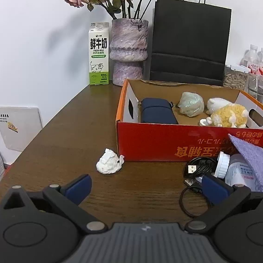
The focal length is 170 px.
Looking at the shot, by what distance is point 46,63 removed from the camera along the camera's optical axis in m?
0.703

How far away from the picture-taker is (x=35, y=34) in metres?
0.632

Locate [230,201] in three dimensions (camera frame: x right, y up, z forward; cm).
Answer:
(4.8, -3.5, 7.1)

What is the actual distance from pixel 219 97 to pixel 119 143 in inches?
13.33

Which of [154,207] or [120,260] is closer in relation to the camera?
[120,260]

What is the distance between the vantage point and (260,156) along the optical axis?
0.677 ft

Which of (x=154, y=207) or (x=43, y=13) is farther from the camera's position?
(x=43, y=13)

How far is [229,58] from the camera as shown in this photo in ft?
1.909

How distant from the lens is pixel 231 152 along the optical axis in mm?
255

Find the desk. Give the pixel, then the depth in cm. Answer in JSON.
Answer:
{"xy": [67, 140], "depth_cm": 32.4}

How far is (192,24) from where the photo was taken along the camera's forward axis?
0.458m

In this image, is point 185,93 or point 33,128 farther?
point 33,128

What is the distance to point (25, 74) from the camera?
0.740 meters

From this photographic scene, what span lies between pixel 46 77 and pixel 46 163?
0.628 meters

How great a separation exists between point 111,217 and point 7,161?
1365mm

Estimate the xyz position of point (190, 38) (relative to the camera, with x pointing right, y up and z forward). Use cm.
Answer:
(18.6, 30.4, 48.3)

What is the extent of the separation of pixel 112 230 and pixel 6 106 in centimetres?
112.1

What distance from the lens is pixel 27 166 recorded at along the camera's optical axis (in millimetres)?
256
